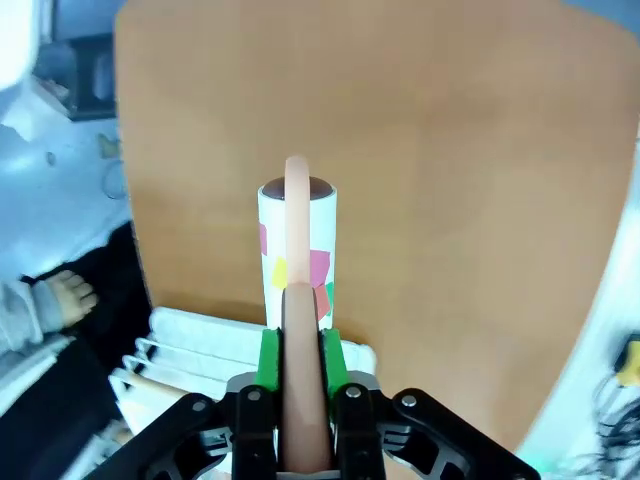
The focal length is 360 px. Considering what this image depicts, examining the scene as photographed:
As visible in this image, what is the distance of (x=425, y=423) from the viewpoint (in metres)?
0.093

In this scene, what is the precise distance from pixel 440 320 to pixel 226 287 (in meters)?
0.273

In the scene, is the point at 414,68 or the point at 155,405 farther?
the point at 155,405

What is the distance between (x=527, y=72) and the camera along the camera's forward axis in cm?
27.5

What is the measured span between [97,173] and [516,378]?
5.048 ft

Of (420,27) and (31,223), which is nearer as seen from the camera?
(420,27)

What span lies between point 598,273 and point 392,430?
38.2 cm

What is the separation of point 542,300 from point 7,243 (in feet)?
7.507

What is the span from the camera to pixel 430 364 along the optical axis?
44.7 cm

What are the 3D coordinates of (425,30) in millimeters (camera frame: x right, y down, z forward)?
(96, -198, 283)

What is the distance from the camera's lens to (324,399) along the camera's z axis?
112 millimetres

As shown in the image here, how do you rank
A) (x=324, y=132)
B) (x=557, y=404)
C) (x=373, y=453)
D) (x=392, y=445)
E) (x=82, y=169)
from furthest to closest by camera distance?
(x=82, y=169), (x=557, y=404), (x=324, y=132), (x=392, y=445), (x=373, y=453)

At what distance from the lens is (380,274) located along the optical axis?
0.404 meters

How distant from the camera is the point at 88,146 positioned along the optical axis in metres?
1.231

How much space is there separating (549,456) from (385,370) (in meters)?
0.556

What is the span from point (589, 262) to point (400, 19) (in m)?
0.328

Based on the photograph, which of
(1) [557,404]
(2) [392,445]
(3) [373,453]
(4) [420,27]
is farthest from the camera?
(1) [557,404]

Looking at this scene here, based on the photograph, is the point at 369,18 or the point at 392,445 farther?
the point at 369,18

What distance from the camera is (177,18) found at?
314 millimetres

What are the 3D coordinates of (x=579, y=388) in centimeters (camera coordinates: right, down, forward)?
(48.2, 26.5, 51.9)

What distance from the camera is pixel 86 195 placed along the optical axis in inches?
52.49

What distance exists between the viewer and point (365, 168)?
354 millimetres

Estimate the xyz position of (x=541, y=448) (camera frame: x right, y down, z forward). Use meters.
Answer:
(0.484, 0.443, 0.605)
